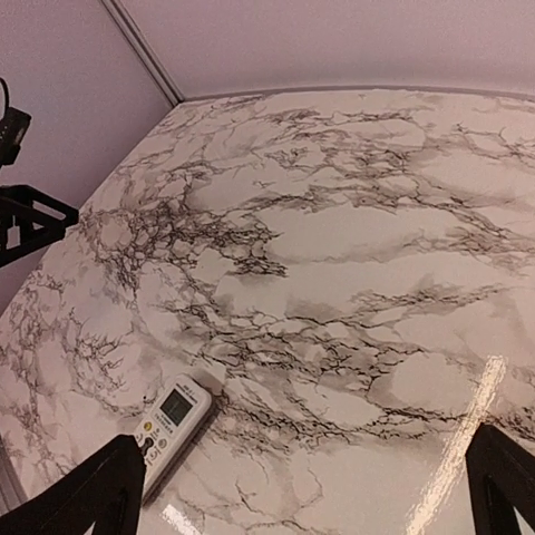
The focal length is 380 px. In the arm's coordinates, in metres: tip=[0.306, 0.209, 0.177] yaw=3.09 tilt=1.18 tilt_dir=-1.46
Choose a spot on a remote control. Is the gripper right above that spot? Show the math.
Remote control: pixel (177, 412)
Spot straight below the gripper: (397, 496)
Offset right in the picture ~ -0.169 m
Offset up in the picture ~ 0.071 m
Picture right, in the arm's axes = (cos(yaw), sin(yaw)) = (cos(3.09), sin(3.09)) = (-0.999, 0.052)
Picture up, in the arm's axes = (-sin(yaw), cos(yaw)) = (-0.052, -0.999)
Move = offset right * picture right + offset up * picture up = -0.169 * (-0.999, 0.052) + 0.071 * (-0.052, -0.999) = (0.165, -0.080) m
Goal = tip + move = (0.306, 0.209) + (0.165, -0.080) = (0.471, 0.129) m
Length of the move = sqrt(0.165**2 + (-0.080)**2) = 0.183 m
Lined up (within 0.02 m)? 0.183 >= 0.02, so no
